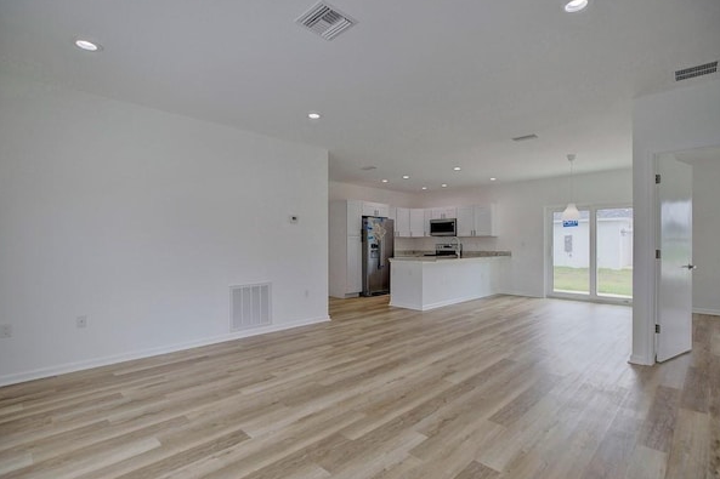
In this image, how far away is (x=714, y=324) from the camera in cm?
517

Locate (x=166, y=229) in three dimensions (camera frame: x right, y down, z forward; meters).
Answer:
(-2.22, -0.11, 3.98)

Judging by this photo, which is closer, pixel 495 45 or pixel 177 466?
pixel 177 466

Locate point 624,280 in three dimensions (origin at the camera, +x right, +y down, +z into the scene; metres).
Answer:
(5.42, 0.85, 6.95)

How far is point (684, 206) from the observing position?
3.88 meters

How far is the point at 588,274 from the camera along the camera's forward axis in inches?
285

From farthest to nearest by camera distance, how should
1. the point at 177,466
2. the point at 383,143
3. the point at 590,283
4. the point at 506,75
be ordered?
the point at 590,283 > the point at 383,143 > the point at 506,75 > the point at 177,466

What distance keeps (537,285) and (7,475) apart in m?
8.51

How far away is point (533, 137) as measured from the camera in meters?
4.77

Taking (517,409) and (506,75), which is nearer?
(517,409)

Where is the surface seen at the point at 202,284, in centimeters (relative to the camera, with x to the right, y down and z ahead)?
(-194, 56, 425)

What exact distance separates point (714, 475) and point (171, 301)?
467 centimetres

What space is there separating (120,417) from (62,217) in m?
2.09

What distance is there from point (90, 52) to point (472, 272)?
7.17 m

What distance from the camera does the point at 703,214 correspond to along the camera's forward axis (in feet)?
19.8

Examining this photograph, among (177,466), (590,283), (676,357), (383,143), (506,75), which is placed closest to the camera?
(177,466)

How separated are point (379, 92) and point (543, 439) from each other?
3151 millimetres

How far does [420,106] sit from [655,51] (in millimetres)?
1954

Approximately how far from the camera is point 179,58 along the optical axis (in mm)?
2803

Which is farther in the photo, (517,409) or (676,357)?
(676,357)

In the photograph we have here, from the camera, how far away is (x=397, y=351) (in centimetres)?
397

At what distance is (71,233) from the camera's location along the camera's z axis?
3417mm

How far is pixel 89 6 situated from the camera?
7.21ft
